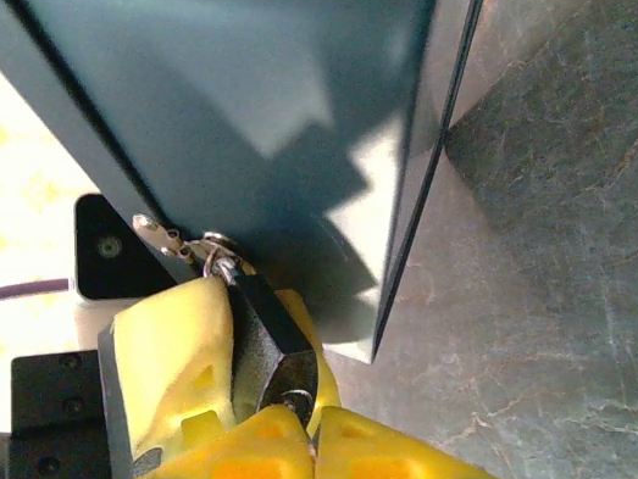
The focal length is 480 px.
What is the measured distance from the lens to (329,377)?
0.385ft

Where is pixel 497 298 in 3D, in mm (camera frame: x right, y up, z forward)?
(73, -24, 195)

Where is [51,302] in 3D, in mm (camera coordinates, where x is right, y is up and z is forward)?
(-364, -87, 642)

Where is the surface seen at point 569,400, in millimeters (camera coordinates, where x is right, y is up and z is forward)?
(82, -53, 154)

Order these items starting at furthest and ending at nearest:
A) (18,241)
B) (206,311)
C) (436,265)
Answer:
(18,241) → (436,265) → (206,311)

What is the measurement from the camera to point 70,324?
2.121ft

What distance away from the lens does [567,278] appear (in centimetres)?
15.6

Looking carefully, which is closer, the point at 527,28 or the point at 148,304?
the point at 148,304

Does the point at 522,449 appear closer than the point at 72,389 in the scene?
No

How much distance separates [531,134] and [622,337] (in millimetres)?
79

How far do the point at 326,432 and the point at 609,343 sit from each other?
0.10 metres

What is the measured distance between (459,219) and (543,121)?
0.217ft

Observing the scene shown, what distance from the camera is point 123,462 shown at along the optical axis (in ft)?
0.35

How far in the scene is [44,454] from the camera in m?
0.14

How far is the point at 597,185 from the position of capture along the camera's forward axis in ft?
0.48

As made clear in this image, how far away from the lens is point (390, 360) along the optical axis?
305 mm

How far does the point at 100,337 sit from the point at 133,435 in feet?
0.14

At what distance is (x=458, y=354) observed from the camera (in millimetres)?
223

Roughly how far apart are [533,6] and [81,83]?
163mm

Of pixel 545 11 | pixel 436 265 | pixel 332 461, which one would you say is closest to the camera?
pixel 332 461

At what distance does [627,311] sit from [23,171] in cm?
70.9

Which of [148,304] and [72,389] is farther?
[72,389]

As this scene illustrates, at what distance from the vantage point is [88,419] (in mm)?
146
